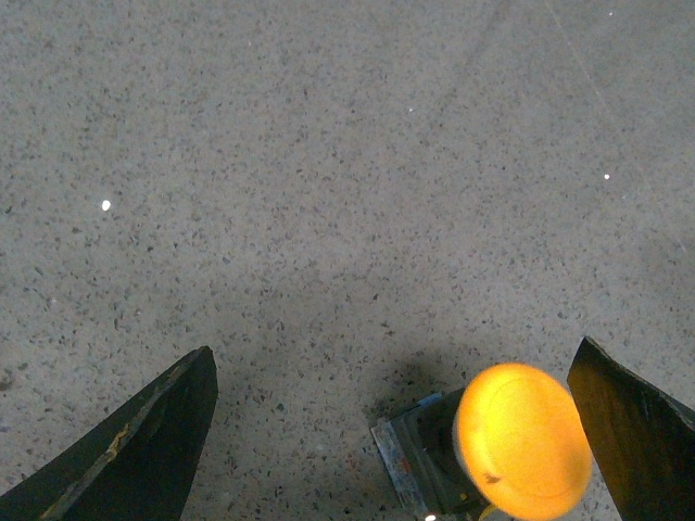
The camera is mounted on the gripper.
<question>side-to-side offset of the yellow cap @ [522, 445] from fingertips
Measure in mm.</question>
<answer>Right by 33 mm</answer>
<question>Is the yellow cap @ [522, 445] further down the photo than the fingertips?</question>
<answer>Yes</answer>
